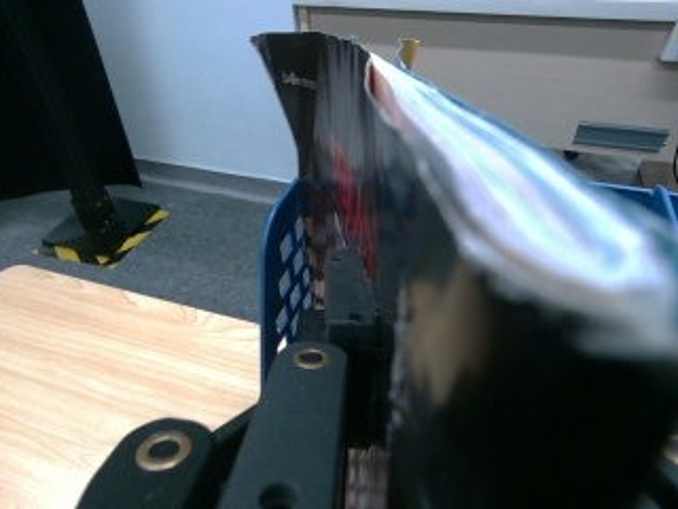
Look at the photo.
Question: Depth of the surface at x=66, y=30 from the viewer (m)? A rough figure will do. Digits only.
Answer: 1.3

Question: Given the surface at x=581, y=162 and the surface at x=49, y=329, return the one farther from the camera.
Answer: surface at x=581, y=162

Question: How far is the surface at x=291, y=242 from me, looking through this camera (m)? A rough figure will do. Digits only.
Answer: 0.2

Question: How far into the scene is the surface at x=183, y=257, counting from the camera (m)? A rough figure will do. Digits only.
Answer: 1.5

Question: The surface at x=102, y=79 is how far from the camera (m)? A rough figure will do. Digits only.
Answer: 1.4

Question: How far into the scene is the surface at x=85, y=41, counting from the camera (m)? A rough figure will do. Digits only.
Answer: 1.3

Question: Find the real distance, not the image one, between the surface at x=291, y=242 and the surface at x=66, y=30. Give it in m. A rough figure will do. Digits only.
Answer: 1.4

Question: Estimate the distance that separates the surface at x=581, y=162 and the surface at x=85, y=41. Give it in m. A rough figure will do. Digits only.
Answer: 1.5

